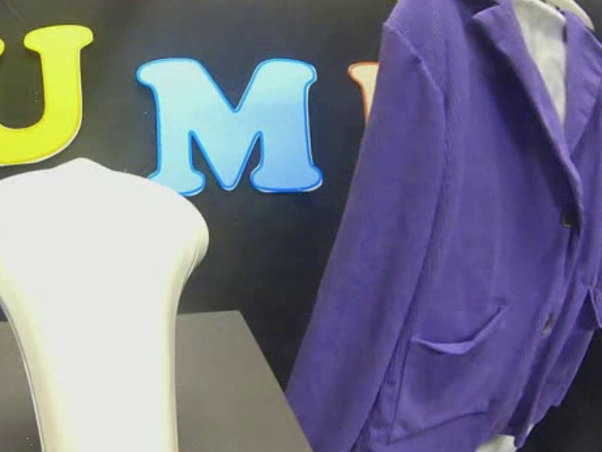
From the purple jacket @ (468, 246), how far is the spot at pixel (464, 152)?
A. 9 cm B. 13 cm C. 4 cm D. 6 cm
A. 9 cm
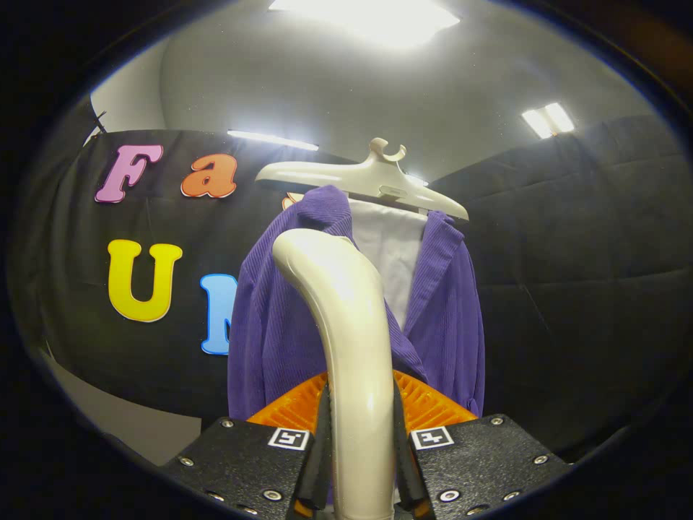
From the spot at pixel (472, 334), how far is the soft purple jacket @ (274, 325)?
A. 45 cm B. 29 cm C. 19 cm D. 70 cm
B. 29 cm
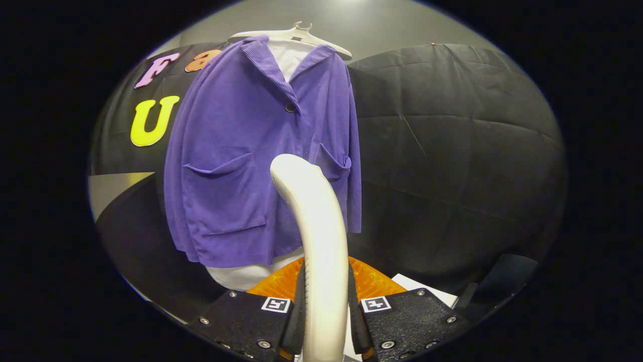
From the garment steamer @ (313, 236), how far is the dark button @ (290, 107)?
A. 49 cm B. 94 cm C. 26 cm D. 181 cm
C. 26 cm
